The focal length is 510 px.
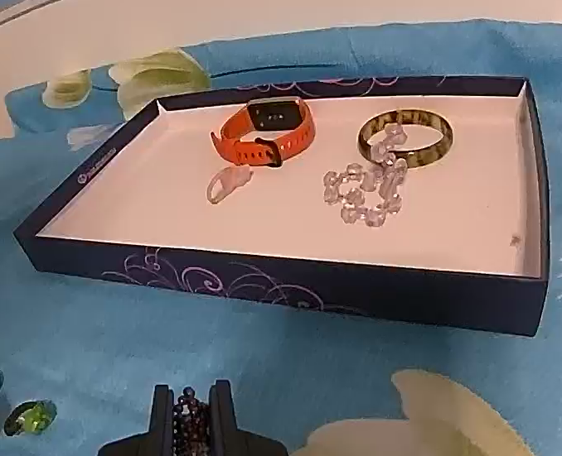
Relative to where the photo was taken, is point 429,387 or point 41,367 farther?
point 41,367

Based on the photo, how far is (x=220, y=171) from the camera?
343mm

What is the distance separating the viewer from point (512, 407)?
16.5 cm

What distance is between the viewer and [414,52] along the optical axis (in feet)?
1.26

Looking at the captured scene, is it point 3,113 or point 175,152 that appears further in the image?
point 3,113

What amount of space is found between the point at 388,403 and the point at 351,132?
0.21m

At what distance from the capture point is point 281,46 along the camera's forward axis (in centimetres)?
43.6

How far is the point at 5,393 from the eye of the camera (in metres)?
0.22

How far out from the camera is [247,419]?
0.19 metres

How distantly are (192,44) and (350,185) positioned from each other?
0.907ft

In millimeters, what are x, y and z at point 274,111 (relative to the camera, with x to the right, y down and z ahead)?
(-3, -85, 365)

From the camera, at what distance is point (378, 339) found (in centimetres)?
20.6

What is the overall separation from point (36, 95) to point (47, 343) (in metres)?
0.45

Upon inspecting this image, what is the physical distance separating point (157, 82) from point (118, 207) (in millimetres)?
209

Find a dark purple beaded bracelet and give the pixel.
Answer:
(193,440)

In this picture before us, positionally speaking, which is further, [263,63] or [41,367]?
[263,63]

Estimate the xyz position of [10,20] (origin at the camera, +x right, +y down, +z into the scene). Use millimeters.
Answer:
(-327, -274, 539)

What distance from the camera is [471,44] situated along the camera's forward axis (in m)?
0.37
